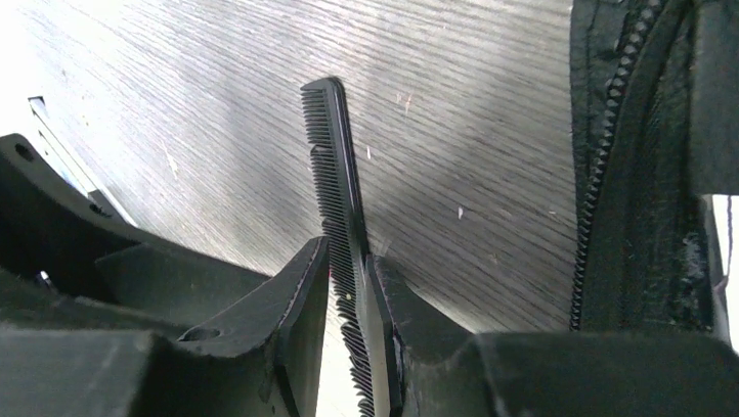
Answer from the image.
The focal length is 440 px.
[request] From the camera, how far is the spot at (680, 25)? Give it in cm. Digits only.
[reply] 6.6
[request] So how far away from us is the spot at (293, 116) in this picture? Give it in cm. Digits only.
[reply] 15.7
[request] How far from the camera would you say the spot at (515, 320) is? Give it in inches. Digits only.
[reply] 4.7
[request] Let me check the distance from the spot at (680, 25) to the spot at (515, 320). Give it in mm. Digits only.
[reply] 77
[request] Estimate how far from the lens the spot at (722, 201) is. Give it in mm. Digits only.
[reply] 70
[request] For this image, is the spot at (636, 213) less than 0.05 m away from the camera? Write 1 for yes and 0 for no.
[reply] 0
